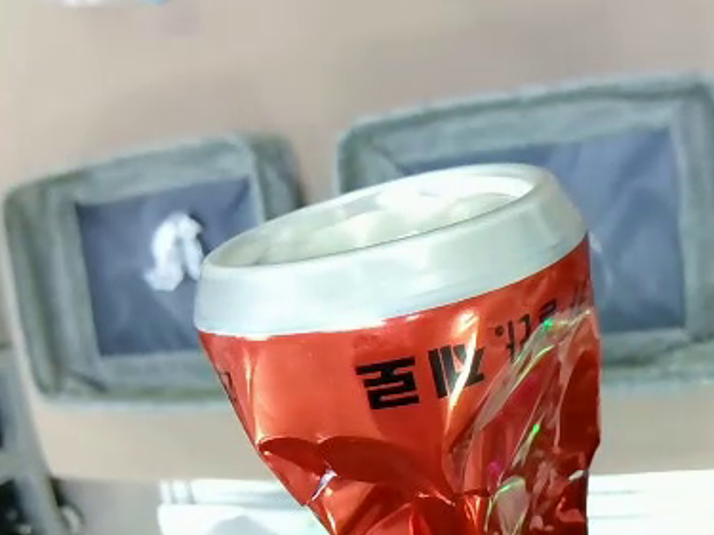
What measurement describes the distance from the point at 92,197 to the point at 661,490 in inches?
26.29

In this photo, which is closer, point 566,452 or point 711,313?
point 566,452

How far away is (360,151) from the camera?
1.776ft

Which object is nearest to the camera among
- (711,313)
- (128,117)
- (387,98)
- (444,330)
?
(444,330)

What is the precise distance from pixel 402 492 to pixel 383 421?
0.011 meters

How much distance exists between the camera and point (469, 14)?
0.544 m

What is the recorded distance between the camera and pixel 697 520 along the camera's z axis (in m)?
0.666

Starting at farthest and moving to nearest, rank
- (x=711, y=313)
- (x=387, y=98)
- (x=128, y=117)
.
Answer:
(x=128, y=117) → (x=387, y=98) → (x=711, y=313)

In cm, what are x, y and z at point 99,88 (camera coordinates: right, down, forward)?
(-26.1, -18.4, 66.5)

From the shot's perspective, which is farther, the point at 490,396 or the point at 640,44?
the point at 640,44

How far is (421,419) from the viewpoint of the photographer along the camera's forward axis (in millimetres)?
86

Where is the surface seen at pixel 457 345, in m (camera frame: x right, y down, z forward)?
(0.012, 0.009, 0.084)

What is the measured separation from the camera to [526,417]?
0.296 feet

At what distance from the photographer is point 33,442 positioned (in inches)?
70.62

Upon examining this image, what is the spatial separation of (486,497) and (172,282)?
1.846 ft

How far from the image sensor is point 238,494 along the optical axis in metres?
0.847

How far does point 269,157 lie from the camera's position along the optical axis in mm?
564

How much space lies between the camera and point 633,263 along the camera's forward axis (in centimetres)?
52.2

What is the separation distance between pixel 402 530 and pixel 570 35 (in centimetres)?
51.1

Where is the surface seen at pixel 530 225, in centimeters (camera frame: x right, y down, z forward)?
(2.2, -0.6, 8.7)

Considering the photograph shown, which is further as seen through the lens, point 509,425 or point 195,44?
point 195,44

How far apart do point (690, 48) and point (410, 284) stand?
51.0cm

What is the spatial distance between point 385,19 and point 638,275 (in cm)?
29.5
